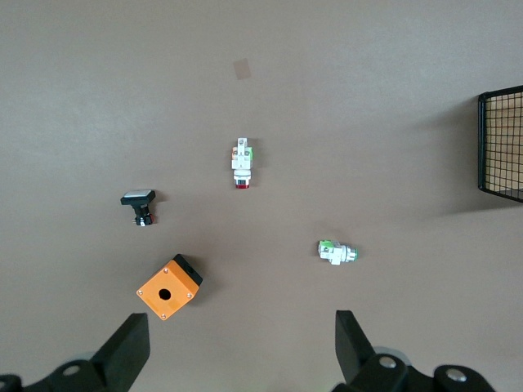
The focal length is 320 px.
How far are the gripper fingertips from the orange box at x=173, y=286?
16.1 inches

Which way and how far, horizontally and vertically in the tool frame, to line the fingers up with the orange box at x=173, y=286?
5.7 inches left, then 4.6 inches down

